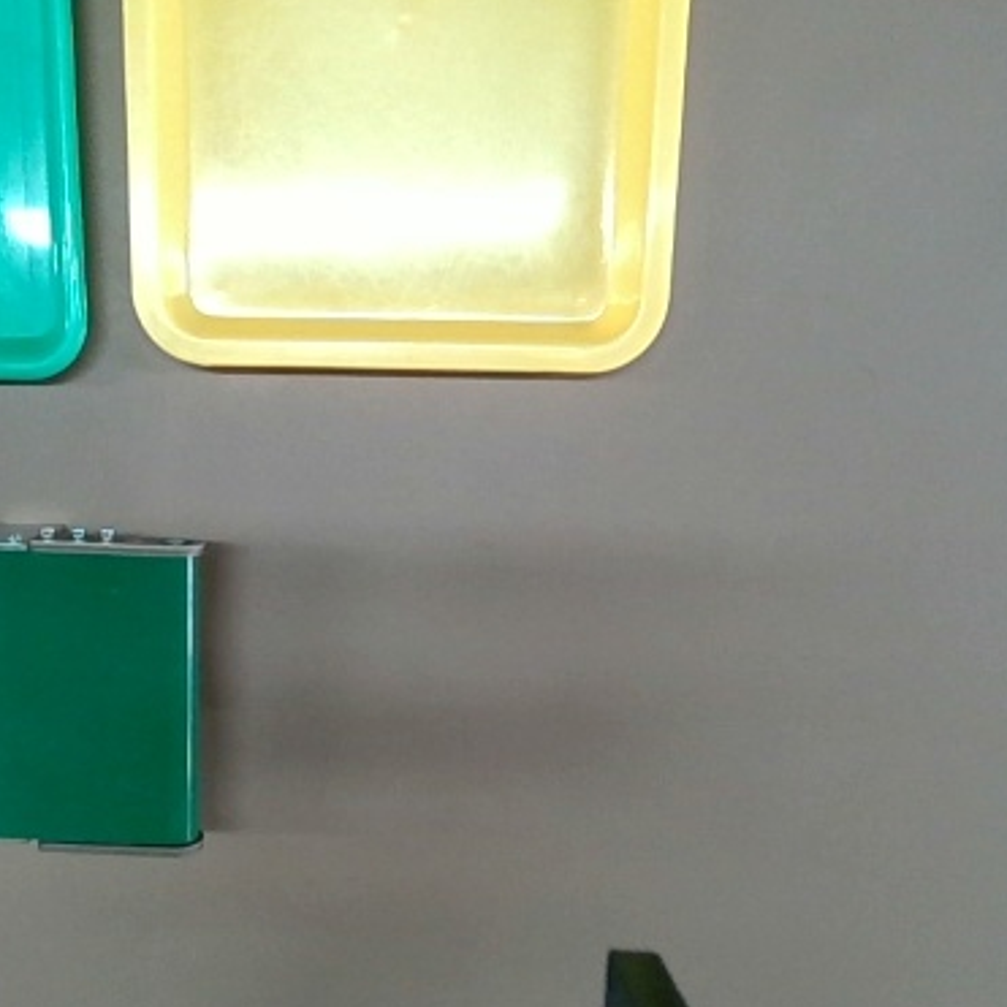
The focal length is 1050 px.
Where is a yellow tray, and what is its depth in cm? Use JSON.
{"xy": [403, 142], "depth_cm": 52.5}
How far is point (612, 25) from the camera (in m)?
0.511
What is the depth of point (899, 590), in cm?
57.1
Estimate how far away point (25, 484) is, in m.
0.563
